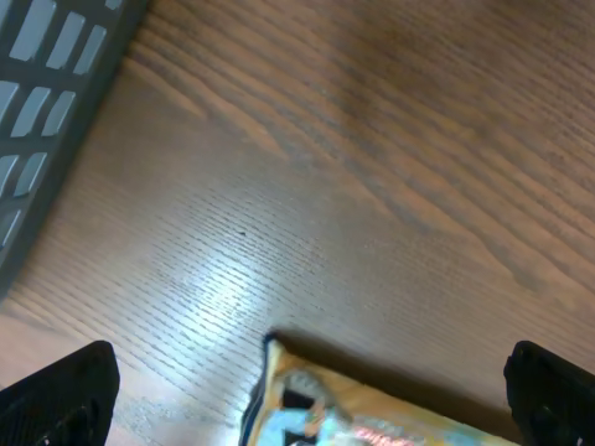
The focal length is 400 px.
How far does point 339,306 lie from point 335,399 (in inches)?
2.25

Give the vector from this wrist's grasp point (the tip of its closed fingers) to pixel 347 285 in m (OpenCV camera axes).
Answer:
(0.031, 0.007, 0.168)

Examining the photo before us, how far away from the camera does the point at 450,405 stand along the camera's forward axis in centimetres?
26.9

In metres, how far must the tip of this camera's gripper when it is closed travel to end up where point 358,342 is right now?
0.18

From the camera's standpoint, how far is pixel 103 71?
234mm

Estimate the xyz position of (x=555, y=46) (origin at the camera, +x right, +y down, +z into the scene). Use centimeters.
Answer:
(15.1, -10.3, 23.0)

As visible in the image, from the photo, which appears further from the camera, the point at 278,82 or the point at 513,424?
the point at 513,424

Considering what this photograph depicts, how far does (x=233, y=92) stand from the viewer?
0.25 m

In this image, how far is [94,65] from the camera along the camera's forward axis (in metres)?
0.22

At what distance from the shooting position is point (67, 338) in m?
0.29

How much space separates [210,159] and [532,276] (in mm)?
219

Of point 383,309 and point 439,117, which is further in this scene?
point 383,309

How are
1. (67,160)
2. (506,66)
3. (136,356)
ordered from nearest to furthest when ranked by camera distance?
(506,66)
(67,160)
(136,356)

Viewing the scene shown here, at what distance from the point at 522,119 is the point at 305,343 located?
197 mm

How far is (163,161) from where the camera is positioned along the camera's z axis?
26.1 cm

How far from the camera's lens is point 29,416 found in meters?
0.07

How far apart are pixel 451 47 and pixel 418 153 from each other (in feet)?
0.21

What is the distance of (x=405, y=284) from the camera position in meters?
0.26

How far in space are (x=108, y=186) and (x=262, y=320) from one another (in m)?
0.14

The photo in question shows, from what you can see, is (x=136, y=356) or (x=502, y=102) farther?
(x=136, y=356)

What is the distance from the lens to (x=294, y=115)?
249 millimetres

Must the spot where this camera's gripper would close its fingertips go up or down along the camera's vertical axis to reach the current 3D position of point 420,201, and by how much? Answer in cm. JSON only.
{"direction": "up", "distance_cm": 4.8}

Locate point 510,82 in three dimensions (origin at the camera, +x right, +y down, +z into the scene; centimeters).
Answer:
(12.7, -8.4, 23.5)

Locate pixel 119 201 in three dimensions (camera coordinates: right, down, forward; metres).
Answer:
(-0.117, -0.014, 0.268)

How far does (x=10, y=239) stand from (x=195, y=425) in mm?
173

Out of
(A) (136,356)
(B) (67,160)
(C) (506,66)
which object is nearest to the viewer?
(C) (506,66)

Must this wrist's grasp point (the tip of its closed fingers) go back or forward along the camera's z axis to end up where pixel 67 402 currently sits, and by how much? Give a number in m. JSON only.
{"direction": "back", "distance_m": 0.017}
